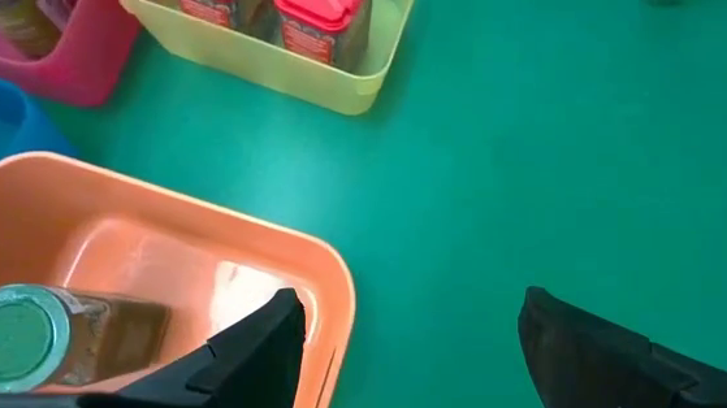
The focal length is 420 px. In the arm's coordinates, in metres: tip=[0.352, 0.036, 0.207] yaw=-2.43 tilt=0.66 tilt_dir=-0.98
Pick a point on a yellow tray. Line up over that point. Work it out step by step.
Yellow tray: pixel (207, 44)
Spot straight below the gripper: (362, 349)
Error right in the picture ≈ -0.110 m
Error up in the picture ≈ 0.196 m
Picture right, in the arm's axes = (cos(yaw), sin(yaw)) = (cos(-2.43), sin(-2.43)) = (-0.757, -0.653)
Picture up, in the arm's axes = (-sin(yaw), cos(yaw)) = (0.653, -0.757)
Move = error right × picture right + error up × picture up = -0.110 × (-0.757, -0.653) + 0.196 × (0.653, -0.757) = (0.211, -0.077) m
Target = tip + move = (0.352, 0.036) + (0.211, -0.077) = (0.563, -0.041) m
Length of the move = √(0.211² + (-0.077)²) = 0.225 m
Lined up before the move (within 0.02 m)? 0.225 ≥ 0.02, so no
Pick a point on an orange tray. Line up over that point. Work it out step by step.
Orange tray: pixel (95, 231)
Spot straight below the gripper: (362, 349)
Error right in the picture ≈ -0.182 m
Error up in the picture ≈ 0.075 m
Picture right, in the arm's axes = (cos(yaw), sin(yaw)) = (cos(-2.43), sin(-2.43)) = (-0.757, -0.653)
Picture up, in the arm's axes = (-sin(yaw), cos(yaw)) = (0.653, -0.757)
Move = error right × picture right + error up × picture up = -0.182 × (-0.757, -0.653) + 0.075 × (0.653, -0.757) = (0.187, 0.062) m
Target = tip + move = (0.352, 0.036) + (0.187, 0.062) = (0.539, 0.098) m
Length of the move = √(0.187² + 0.062²) = 0.197 m
Lined up before the move (within 0.02 m)? 0.197 ≥ 0.02, so no
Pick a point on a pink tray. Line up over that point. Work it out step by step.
Pink tray: pixel (74, 77)
Spot straight below the gripper: (362, 349)
Error right in the picture ≈ -0.189 m
Error up in the picture ≈ 0.164 m
Picture right, in the arm's axes = (cos(yaw), sin(yaw)) = (cos(-2.43), sin(-2.43)) = (-0.757, -0.653)
Picture up, in the arm's axes = (-sin(yaw), cos(yaw)) = (0.653, -0.757)
Move = error right × picture right + error up × picture up = -0.189 × (-0.757, -0.653) + 0.164 × (0.653, -0.757) = (0.250, -0.001) m
Target = tip + move = (0.352, 0.036) + (0.250, -0.001) = (0.602, 0.035) m
Length of the move = √(0.250² + (-0.001)²) = 0.250 m
Lined up before the move (within 0.02 m)? 0.250 ≥ 0.02, so no
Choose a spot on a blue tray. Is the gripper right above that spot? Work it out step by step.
Blue tray: pixel (1, 127)
Spot straight below the gripper: (362, 349)
Error right in the picture ≈ -0.253 m
Error up in the picture ≈ 0.147 m
Picture right, in the arm's axes = (cos(yaw), sin(yaw)) = (cos(-2.43), sin(-2.43)) = (-0.757, -0.653)
Picture up, in the arm's axes = (-sin(yaw), cos(yaw)) = (0.653, -0.757)
Move = error right × picture right + error up × picture up = -0.253 × (-0.757, -0.653) + 0.147 × (0.653, -0.757) = (0.288, 0.054) m
Target = tip + move = (0.352, 0.036) + (0.288, 0.054) = (0.640, 0.090) m
Length of the move = √(0.288² + 0.054²) = 0.293 m
Lined up (within 0.02 m)? 0.293 ≥ 0.02, so no
